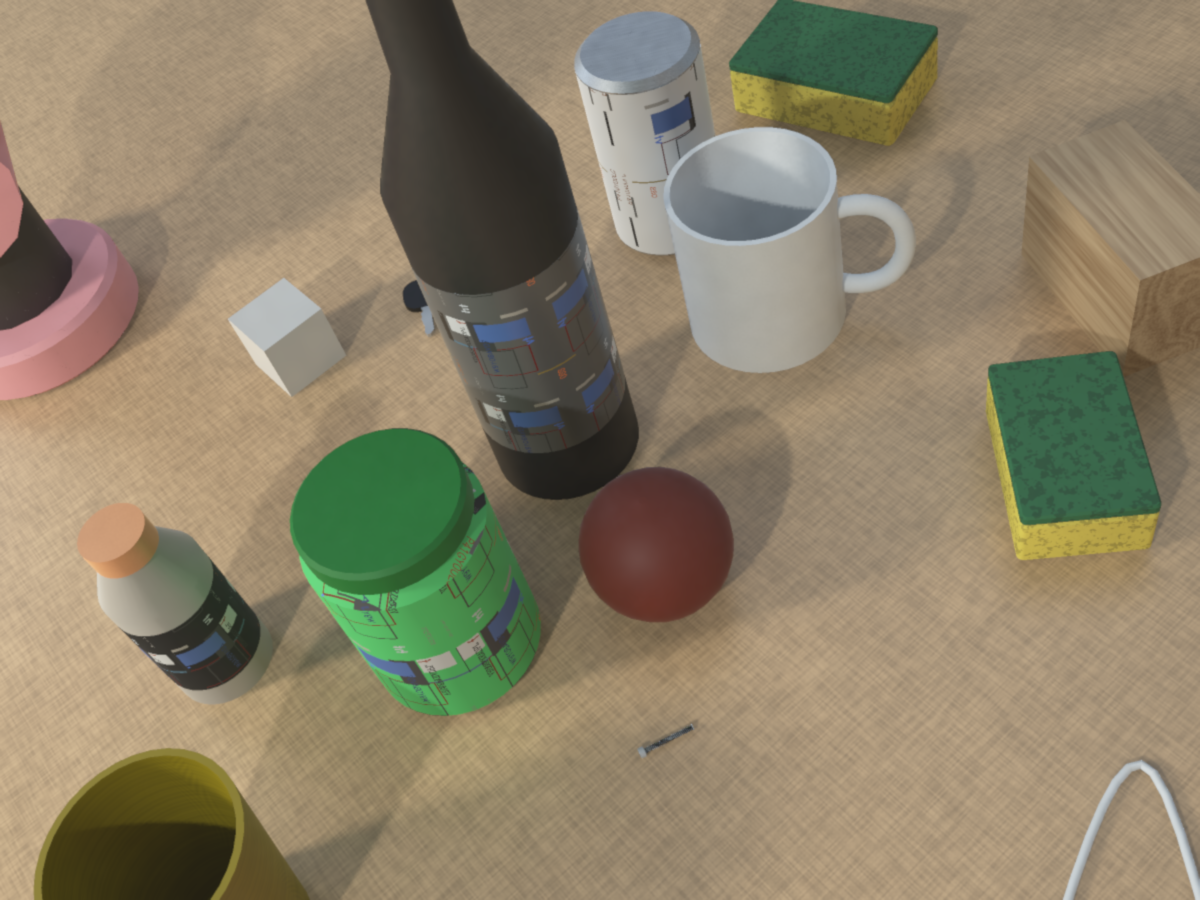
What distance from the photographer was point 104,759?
1.995 feet

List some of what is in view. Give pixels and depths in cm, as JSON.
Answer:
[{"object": "ball", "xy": [656, 544], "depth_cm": 54.2}, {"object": "block", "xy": [287, 336], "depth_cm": 70.3}]

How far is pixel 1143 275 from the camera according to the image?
57.2 cm

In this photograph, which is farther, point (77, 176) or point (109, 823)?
point (77, 176)

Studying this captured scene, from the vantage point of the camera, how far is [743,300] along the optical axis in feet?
2.063

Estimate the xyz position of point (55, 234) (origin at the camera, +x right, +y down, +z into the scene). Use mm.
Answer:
(-343, -136, 807)

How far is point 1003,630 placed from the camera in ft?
1.825

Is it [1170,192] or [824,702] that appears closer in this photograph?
[824,702]

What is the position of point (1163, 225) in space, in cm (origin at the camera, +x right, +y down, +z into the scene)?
(25.8, -10.3, 58.7)

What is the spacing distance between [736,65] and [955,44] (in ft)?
0.473

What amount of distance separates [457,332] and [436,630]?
0.130m

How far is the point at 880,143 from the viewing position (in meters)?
0.754

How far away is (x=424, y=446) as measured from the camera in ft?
1.723

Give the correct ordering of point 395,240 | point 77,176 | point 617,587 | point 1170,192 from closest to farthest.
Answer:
point 617,587 → point 1170,192 → point 395,240 → point 77,176

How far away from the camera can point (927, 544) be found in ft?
1.933

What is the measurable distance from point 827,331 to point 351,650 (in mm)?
289

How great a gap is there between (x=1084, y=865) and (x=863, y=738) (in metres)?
0.097

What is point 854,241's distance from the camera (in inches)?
28.11
